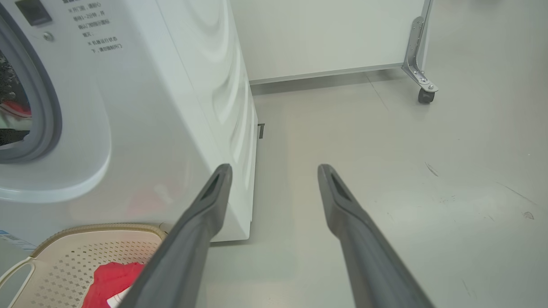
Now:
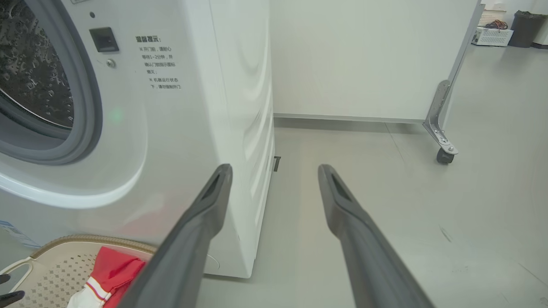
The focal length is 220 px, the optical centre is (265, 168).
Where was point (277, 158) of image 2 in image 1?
[261, 125]
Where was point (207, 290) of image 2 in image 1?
[211, 258]
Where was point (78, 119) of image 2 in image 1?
[33, 105]
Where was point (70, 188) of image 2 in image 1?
[50, 182]
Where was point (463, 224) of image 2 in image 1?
[447, 158]
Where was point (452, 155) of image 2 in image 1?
[433, 93]
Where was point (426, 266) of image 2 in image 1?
[415, 202]
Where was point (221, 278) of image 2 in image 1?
[221, 245]
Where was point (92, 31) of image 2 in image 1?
[18, 3]
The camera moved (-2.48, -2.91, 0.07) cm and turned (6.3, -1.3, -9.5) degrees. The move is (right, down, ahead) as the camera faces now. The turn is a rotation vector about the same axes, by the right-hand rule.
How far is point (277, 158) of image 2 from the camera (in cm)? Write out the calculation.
Match in image 1: (261, 125)
Lens distortion: small
Without the rotation = (261, 125) rotated by (-6.3, 1.3, 9.5) degrees = (271, 150)
Shift in y = 150 - 158 = -8 px, too small to triangulate
Depth by eye ≈ 79.8 cm
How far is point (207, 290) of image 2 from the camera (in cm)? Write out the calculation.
Match in image 1: (211, 258)
Lens distortion: small
Without the rotation = (211, 258) rotated by (-6.3, 1.3, 9.5) degrees = (197, 276)
Shift in y = 276 - 290 = -14 px
Pixels from centre = 276 - 168 = 108 px
Depth = (focal length · move down - pixels from centre · move ahead) / shift = (220 · (-2.91) - 108 · 0.07) / (-14) = (-640.2 - 7.56) / (-14) = -647.76 / (-14) = 46.3 cm
